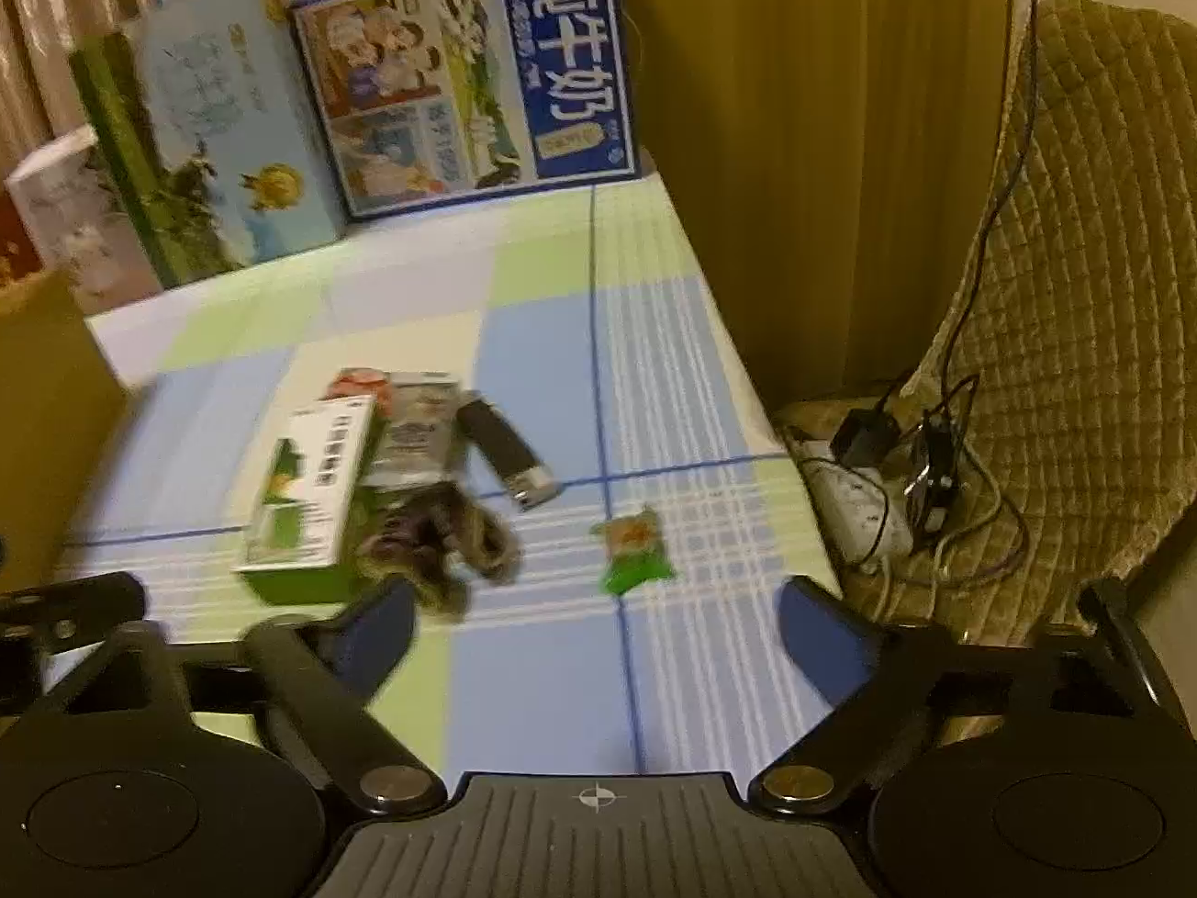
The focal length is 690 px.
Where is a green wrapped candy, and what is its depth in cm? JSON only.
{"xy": [635, 553], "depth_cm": 30.4}
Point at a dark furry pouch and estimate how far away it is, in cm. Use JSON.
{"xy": [442, 544], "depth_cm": 29.9}
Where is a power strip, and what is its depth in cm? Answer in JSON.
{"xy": [865, 511], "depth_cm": 64.0}
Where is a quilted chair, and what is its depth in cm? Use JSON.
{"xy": [1131, 300], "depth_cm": 46.8}
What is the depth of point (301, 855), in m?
0.04
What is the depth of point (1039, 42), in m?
0.50
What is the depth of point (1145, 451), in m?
0.46
